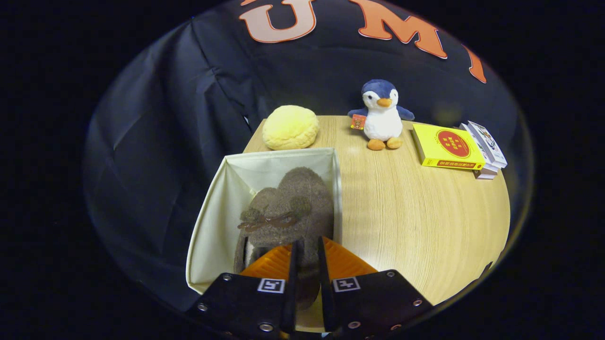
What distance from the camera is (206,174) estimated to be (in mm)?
730

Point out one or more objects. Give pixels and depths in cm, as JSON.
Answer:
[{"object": "round wooden table", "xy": [416, 213], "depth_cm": 29.5}, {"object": "penguin", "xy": [381, 115], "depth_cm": 35.3}]

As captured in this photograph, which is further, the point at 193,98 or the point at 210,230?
the point at 193,98

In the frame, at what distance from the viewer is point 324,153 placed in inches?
9.19

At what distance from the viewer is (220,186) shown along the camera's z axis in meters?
0.242

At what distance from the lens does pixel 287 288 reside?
0.062 metres

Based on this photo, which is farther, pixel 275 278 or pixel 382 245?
pixel 382 245

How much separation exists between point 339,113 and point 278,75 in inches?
13.42

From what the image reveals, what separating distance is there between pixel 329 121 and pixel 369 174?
290mm

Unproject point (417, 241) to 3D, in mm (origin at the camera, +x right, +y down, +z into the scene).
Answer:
(249, 169, 255)

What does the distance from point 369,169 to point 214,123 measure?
0.733 meters

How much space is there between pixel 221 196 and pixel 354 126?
399 mm

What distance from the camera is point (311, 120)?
399 millimetres

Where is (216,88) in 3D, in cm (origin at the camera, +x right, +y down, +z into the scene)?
(-42.8, -47.8, 52.2)

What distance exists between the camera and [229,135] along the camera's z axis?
737 mm

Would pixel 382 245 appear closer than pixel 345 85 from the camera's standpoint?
Yes

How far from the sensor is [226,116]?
66.0cm

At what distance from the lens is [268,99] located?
673 millimetres
